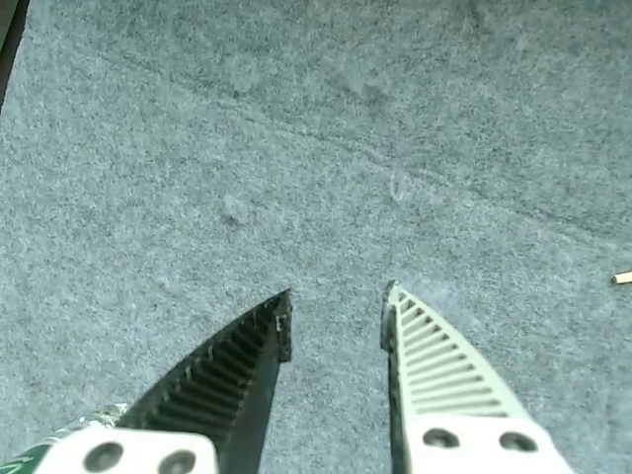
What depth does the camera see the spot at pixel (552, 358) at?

About 233 millimetres from the camera.

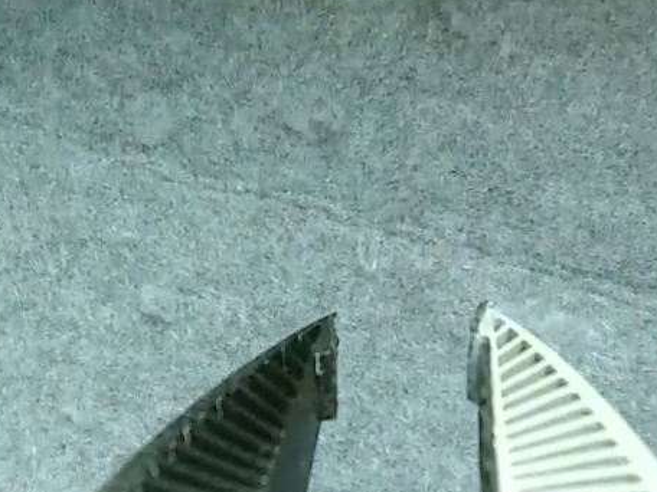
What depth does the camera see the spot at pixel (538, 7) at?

About 244 millimetres from the camera.

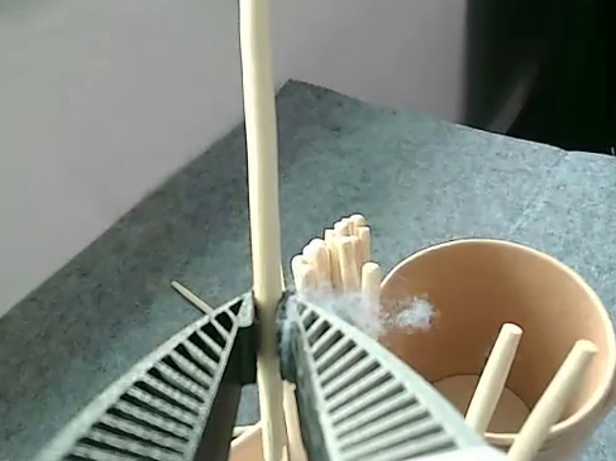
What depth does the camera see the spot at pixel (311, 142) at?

About 580 millimetres from the camera.

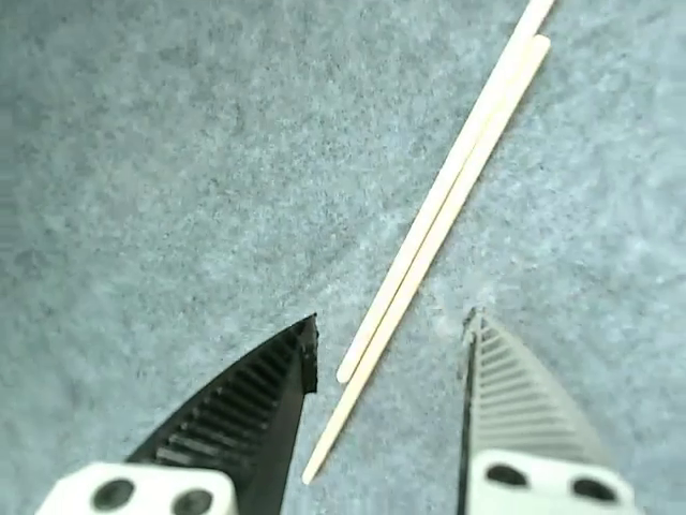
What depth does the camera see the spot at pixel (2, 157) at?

About 167 millimetres from the camera.

